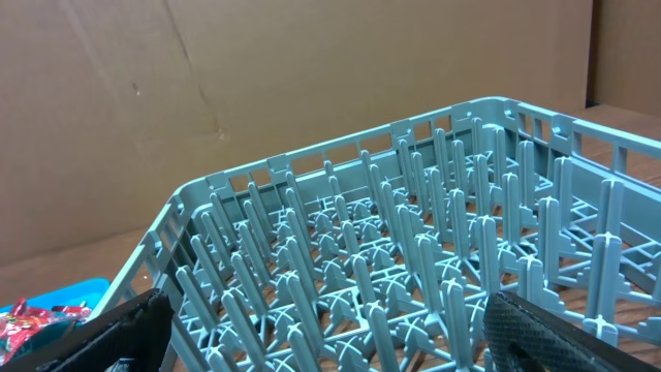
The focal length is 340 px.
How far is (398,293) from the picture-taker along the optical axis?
1.008 ft

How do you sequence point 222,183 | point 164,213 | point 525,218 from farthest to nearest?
point 222,183
point 164,213
point 525,218

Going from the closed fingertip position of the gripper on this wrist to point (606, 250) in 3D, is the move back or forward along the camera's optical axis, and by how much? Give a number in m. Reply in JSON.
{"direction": "forward", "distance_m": 0.124}

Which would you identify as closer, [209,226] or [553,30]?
[209,226]

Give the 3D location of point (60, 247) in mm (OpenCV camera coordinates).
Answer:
(-530, 125, 659)

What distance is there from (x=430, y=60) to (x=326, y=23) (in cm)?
18.1

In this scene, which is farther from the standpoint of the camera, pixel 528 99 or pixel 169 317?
pixel 528 99

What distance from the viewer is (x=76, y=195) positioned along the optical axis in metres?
0.616

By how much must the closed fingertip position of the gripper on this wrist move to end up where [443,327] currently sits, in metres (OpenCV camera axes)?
(0.095, 0.081, 0.177)

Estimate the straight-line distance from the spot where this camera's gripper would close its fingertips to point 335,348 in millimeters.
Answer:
209

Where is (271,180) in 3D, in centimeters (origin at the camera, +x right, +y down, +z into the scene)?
(-8.3, -0.6, 49.3)

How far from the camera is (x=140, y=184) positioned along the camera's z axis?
24.17 inches

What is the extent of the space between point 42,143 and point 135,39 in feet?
0.829

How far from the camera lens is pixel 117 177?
1.986ft

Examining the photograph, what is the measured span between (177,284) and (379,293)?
22.2cm

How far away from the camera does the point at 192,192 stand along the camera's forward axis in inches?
18.81

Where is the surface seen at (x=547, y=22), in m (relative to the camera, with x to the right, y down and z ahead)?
(0.359, -0.264, 0.540)

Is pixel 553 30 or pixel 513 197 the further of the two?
pixel 553 30

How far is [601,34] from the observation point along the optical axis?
1.820ft

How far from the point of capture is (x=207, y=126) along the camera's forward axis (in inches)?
22.73

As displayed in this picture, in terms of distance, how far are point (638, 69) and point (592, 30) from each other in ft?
0.330

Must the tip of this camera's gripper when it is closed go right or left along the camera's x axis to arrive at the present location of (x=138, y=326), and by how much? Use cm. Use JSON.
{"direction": "left", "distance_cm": 4.5}

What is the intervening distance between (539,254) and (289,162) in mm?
324

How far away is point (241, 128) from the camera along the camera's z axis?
22.96 inches

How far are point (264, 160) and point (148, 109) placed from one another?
0.794ft

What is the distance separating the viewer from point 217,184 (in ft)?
1.599

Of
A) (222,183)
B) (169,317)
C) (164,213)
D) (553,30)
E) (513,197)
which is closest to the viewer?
(169,317)
